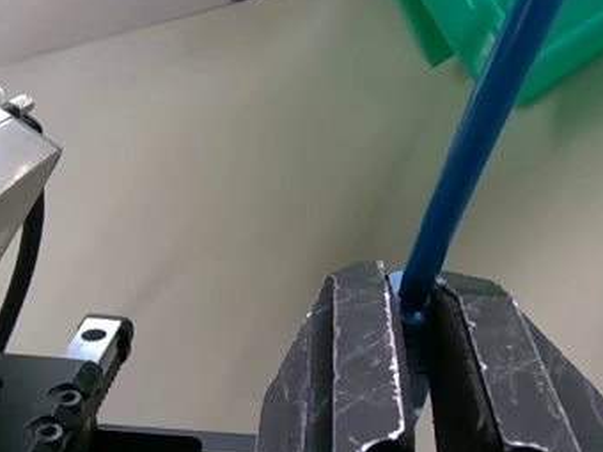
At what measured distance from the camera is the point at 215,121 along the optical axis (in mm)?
319

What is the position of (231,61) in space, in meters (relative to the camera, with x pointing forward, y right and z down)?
(0.347, -0.033, -0.079)

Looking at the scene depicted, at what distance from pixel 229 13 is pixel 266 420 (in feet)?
1.10

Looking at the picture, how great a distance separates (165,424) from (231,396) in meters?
0.02

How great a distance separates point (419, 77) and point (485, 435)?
0.695 ft

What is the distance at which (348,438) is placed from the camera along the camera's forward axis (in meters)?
0.06

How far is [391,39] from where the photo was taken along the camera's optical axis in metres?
0.29

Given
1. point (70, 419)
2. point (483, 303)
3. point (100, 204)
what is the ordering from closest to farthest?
point (483, 303)
point (70, 419)
point (100, 204)

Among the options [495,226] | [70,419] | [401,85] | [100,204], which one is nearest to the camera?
[70,419]

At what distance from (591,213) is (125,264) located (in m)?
0.18

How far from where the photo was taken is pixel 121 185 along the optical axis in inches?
12.84

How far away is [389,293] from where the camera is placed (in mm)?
84

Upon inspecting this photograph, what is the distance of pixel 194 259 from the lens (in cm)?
26.2

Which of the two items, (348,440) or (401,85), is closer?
(348,440)

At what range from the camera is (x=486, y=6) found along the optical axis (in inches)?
7.23

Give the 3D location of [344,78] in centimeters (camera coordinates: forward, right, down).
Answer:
(28.7, 1.8, -5.9)

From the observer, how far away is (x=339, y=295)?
0.08 meters

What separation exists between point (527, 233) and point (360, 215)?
5.9 cm

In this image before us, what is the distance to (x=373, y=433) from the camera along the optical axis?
6.3cm

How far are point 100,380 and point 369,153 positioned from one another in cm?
13.6

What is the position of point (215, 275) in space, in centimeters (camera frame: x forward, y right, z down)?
(25.0, -3.0, 1.8)

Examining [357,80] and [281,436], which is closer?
[281,436]

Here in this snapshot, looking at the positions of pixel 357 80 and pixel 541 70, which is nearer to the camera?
pixel 541 70
